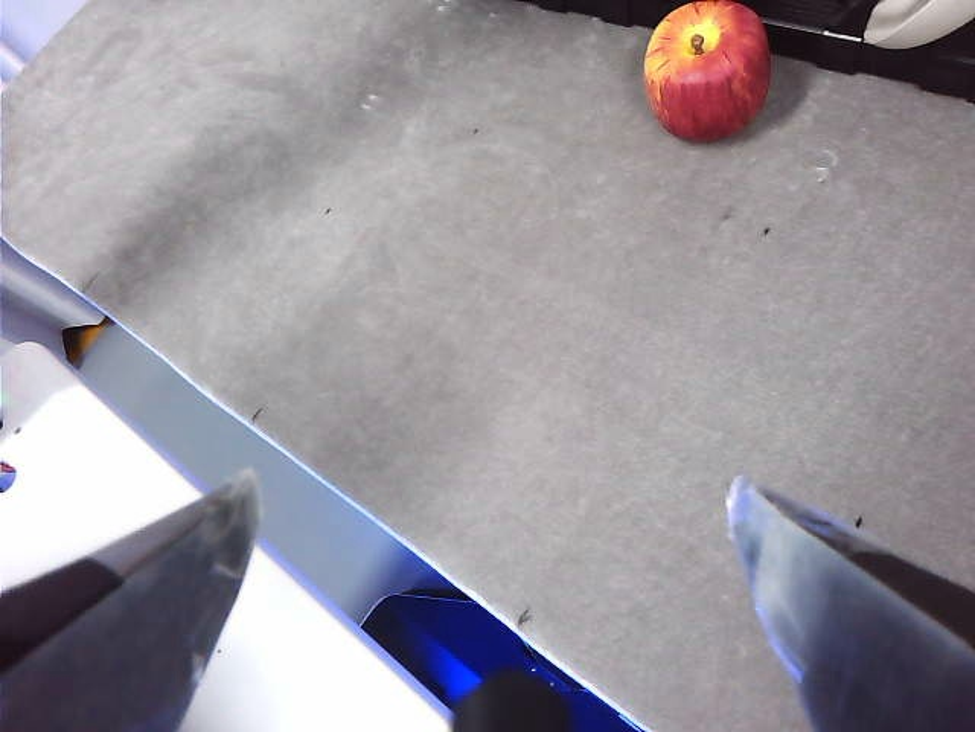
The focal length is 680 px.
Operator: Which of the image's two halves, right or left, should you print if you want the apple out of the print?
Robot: left
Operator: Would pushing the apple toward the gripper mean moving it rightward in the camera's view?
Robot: no
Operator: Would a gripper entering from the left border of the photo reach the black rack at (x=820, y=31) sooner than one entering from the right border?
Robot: no
